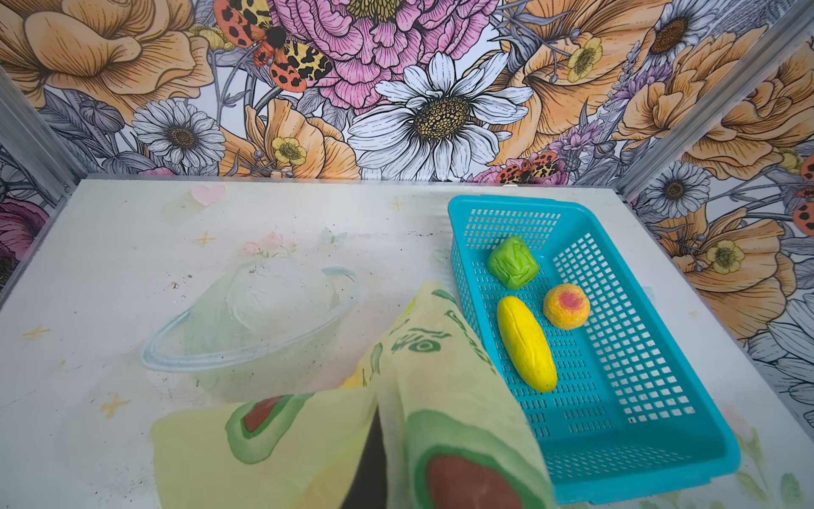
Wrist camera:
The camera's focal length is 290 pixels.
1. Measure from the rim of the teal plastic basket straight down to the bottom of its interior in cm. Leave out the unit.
10.7
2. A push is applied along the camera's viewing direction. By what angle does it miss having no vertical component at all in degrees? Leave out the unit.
53
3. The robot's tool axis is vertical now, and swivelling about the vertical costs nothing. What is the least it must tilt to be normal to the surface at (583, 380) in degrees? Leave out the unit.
0
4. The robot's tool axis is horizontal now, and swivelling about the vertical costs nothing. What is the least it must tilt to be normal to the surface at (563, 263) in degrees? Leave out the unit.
13
